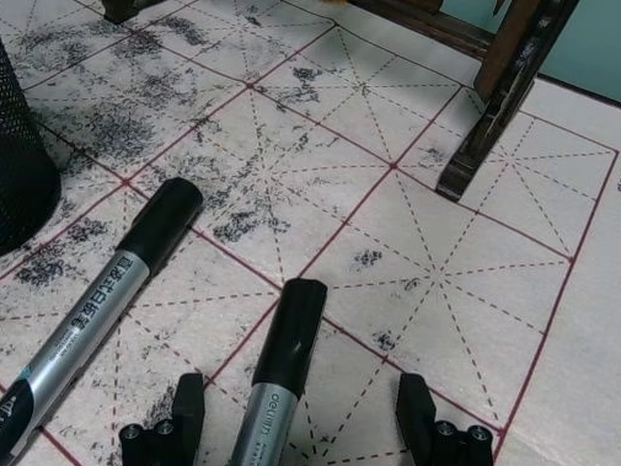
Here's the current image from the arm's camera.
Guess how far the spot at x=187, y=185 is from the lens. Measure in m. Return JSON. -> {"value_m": 0.220}
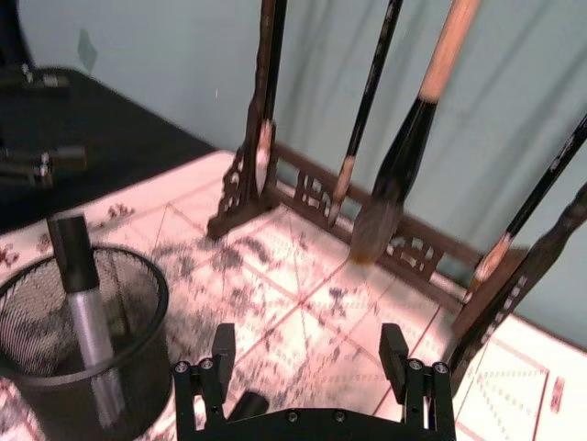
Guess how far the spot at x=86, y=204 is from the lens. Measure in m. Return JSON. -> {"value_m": 0.437}
